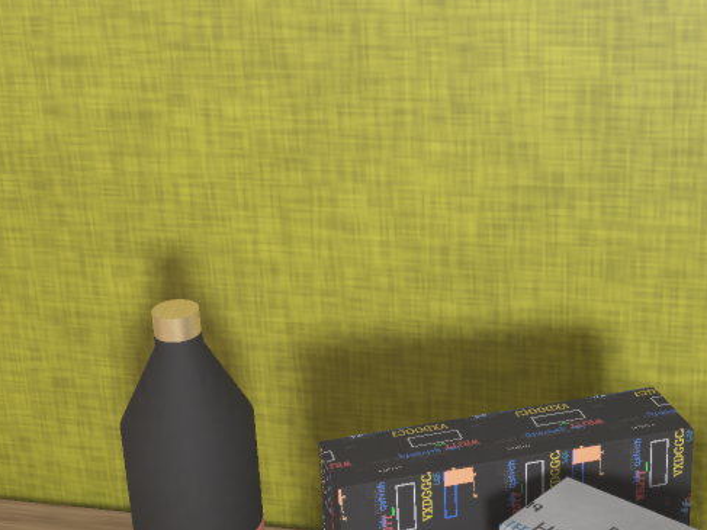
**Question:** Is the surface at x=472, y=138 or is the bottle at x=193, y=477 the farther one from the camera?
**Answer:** the surface at x=472, y=138

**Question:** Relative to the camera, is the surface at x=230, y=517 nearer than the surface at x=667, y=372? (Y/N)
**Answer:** Y

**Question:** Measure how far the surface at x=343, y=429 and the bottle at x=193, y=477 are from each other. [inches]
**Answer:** 12 in

